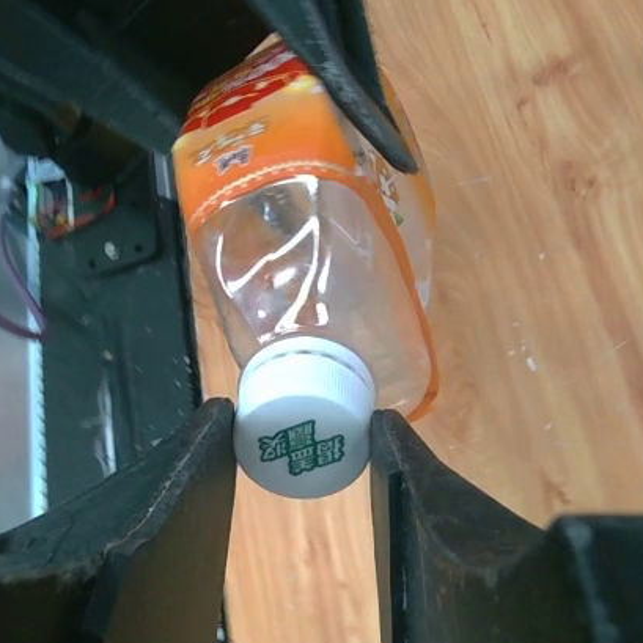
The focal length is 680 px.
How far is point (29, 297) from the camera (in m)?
0.52
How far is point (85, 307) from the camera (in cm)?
50.5
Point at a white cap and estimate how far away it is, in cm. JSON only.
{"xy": [305, 379], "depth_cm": 14.0}
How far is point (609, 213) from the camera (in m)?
0.42
